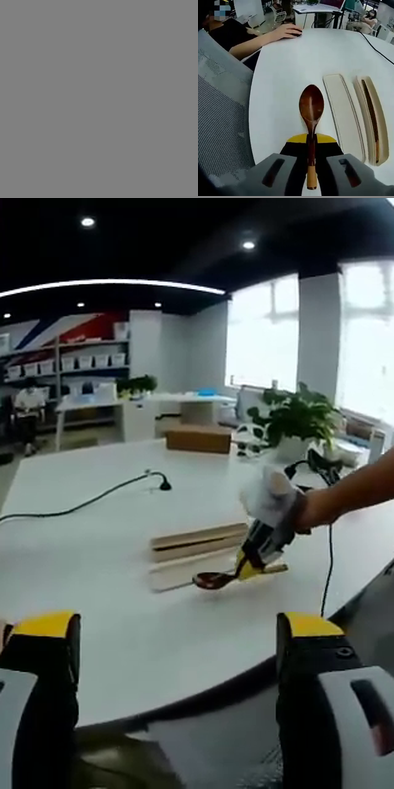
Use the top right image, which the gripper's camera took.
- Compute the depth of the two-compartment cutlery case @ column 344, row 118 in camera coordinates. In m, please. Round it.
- I'd estimate 0.16 m.
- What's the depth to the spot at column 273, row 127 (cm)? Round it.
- Around 18 cm.
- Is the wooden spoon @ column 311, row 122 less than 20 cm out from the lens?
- yes
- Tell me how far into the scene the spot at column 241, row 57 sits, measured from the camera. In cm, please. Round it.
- Close to 36 cm.
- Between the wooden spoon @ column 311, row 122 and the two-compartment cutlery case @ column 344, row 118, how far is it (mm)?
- Roughly 87 mm.
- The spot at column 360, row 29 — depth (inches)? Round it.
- Maybe 39 in.
